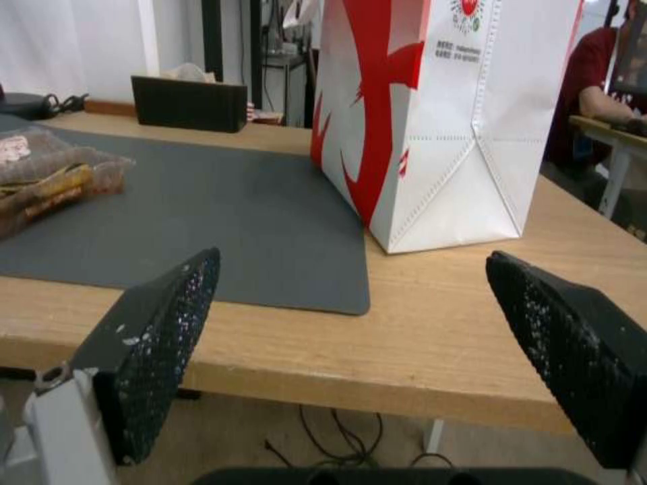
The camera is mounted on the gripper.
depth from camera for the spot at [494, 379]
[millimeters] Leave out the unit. 227
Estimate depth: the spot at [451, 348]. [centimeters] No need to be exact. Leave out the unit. 25
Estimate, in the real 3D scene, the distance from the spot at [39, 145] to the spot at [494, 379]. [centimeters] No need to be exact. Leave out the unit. 58
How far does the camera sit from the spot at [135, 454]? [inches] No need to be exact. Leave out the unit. 3
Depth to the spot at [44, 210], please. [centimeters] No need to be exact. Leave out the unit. 36
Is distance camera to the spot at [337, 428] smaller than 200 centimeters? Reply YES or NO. YES
